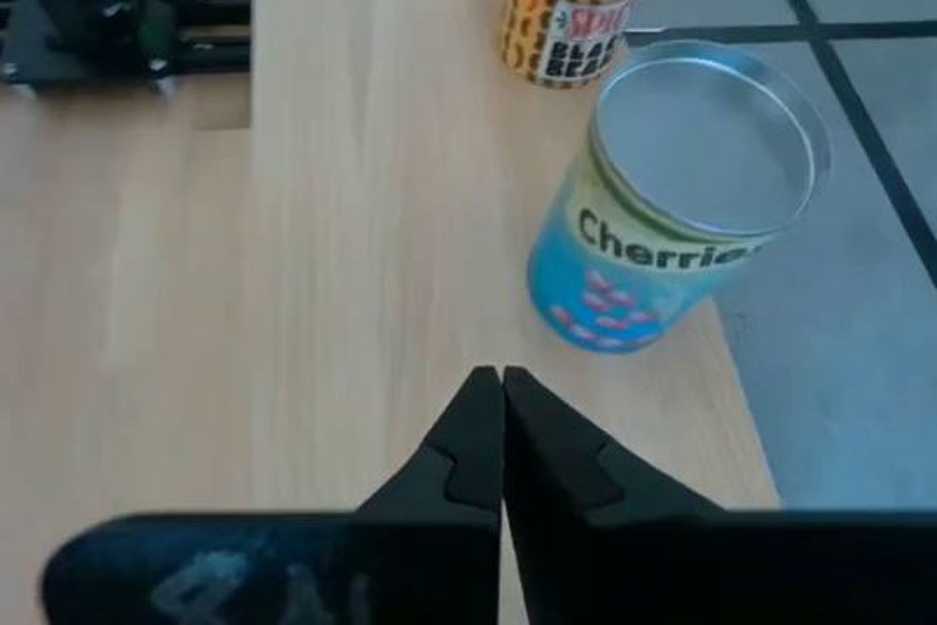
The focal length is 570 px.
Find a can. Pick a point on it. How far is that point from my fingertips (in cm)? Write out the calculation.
Where the fingertips would meet: pixel (500, 401), depth ~ 10.9 cm
Can: pixel (700, 167), depth ~ 15.4 cm
Ahead = object depth - fingertip depth = 15.4 - 10.9 = 4.5 cm
Right of the fingertips ~ 6.0 cm
Down from the fingertips ~ -5.6 cm
Distance = sqrt(ahead**2 + right**2 + down**2) = sqrt(4.5**2 + 6.0**2 + (-5.6)**2) = 9.4 cm
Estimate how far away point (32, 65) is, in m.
0.424
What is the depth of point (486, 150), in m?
0.268
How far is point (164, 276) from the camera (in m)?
0.390
